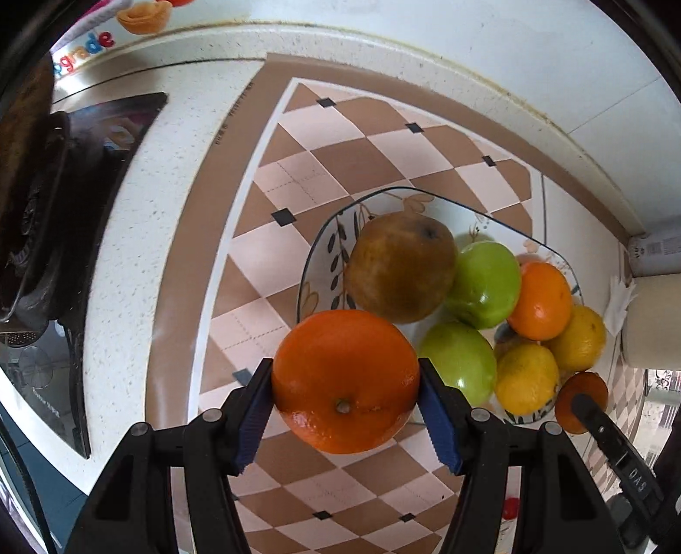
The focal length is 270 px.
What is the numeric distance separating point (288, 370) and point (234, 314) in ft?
0.357

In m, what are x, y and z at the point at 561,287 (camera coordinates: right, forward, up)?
(0.166, 0.149, -0.005)

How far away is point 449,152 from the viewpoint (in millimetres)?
213

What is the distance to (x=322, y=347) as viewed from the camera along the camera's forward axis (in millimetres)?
85

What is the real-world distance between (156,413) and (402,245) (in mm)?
224

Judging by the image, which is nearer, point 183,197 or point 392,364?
point 392,364

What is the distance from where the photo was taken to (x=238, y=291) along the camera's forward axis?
17.9 centimetres

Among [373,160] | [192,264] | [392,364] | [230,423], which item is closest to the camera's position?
[230,423]

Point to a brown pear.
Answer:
(401, 268)

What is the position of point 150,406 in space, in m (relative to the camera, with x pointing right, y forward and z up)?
(-0.158, 0.159, -0.103)

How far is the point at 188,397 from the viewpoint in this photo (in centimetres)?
16.5

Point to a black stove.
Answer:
(34,240)

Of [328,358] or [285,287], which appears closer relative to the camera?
[328,358]

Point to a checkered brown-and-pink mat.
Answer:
(299,179)

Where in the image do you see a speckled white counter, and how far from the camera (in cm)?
[138, 258], 17.2 cm

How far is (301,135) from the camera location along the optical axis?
198mm

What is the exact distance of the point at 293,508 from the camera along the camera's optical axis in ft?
0.530

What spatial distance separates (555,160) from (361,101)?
0.830ft

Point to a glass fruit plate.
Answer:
(325, 253)

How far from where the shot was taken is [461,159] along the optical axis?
0.702 feet

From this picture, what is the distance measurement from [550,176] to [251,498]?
461mm

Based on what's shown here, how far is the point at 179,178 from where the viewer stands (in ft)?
0.599
